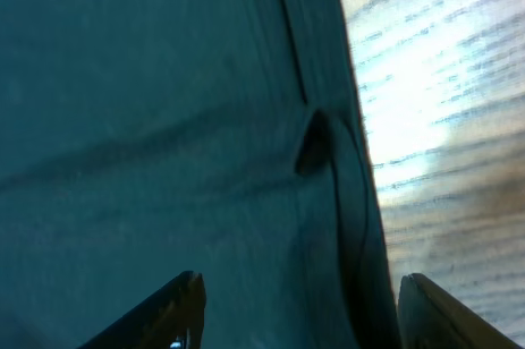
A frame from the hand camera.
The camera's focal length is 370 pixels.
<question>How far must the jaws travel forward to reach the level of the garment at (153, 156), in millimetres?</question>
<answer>Roughly 98 millimetres ahead of the tips.</answer>
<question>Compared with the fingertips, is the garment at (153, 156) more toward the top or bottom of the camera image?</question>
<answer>The garment at (153, 156) is nearer the top of the camera image than the fingertips.</answer>
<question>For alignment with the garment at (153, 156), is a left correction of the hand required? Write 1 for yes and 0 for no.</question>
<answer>1</answer>
